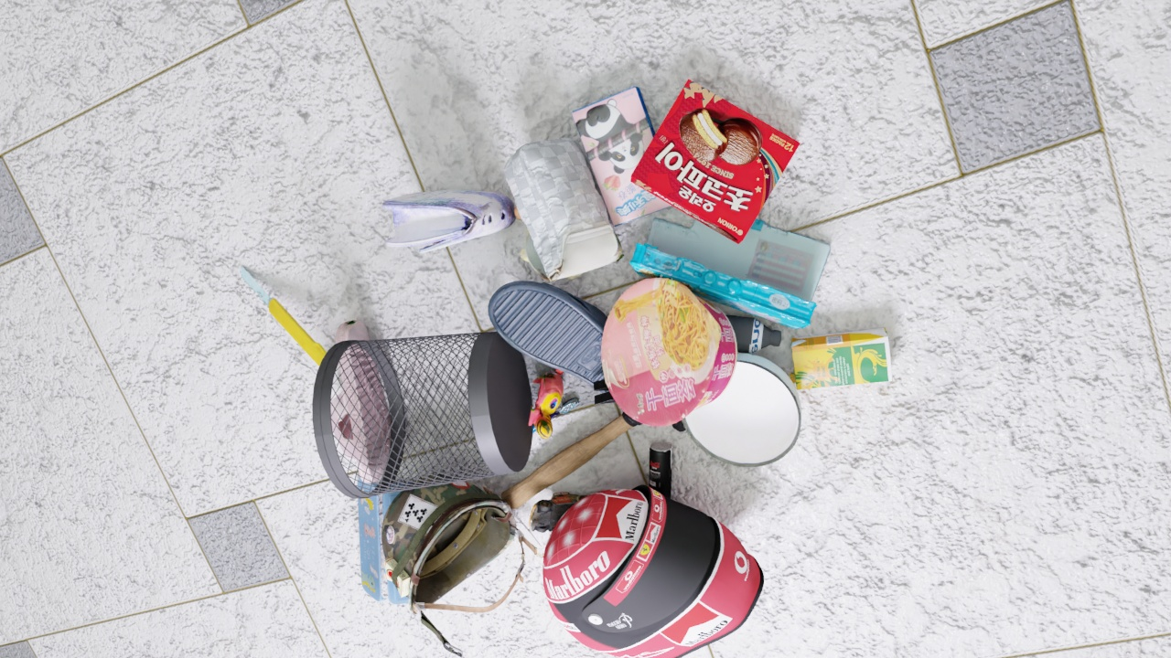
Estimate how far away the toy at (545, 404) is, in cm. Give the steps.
Edges: (555, 369), (545, 439)
Actual size ≈ 9.6 cm
Size in the image = √((555 − 545)² + (439 − 369)²) = 71 px
Focal length ≈ 840 px
Distance = focal length × actual size ÷ size in the image = 840 × 9.6 ÷ 71 = 113.6 cm
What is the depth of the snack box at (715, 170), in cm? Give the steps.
Edges: (658, 128), (770, 193)
Actual size ≈ 15.5 cm
Size in the image = √((770 − 658)² + (193 − 128)²) = 129 px
Distance = focal length × actual size ÷ size in the image = 840 × 15.5 ÷ 129 = 100.9 cm
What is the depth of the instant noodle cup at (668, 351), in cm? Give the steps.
Edges: (668, 278), (668, 425)
Actual size ≈ 18.0 cm
Size in the image = 425 − 278 = 147 px
Distance = focal length × actual size ÷ size in the image = 840 × 18.0 ÷ 147 = 102.9 cm
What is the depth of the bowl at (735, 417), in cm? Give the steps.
Edges: (784, 371), (713, 456)
Actual size ≈ 14.3 cm
Size in the image = √((784 − 713)² + (456 − 371)²) = 111 px
Distance = focal length × actual size ÷ size in the image = 840 × 14.3 ÷ 111 = 108.2 cm
